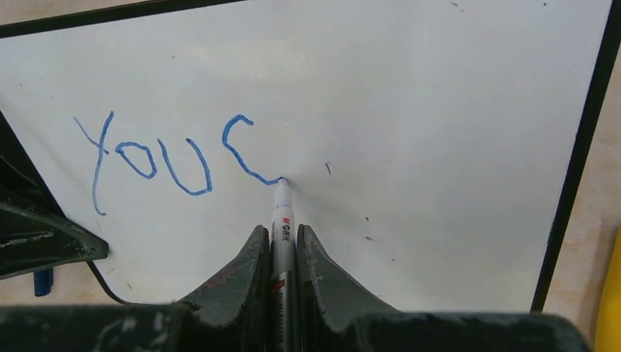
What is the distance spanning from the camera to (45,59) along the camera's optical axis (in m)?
0.180

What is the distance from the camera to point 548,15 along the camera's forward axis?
13.5 cm

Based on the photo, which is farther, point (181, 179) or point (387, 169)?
point (181, 179)

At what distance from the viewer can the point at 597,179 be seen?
28.7cm

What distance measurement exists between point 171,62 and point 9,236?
176 mm

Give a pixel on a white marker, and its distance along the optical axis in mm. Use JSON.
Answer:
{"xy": [283, 217], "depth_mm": 147}

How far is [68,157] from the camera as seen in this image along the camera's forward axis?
8.49 inches

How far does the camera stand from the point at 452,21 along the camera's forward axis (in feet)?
0.465

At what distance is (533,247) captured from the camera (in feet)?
0.630

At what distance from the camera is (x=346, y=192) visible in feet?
0.638

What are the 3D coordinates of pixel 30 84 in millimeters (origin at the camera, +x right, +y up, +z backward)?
(-147, 48, -191)

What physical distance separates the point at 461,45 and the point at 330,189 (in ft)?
0.292

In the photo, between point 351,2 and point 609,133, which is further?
point 609,133

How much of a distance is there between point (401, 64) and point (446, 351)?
0.138m

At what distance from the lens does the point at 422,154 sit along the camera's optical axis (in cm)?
17.5

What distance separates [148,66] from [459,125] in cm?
14.3

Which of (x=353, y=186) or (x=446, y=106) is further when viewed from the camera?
(x=353, y=186)

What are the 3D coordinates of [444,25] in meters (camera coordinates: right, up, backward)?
(0.050, 0.056, -0.143)
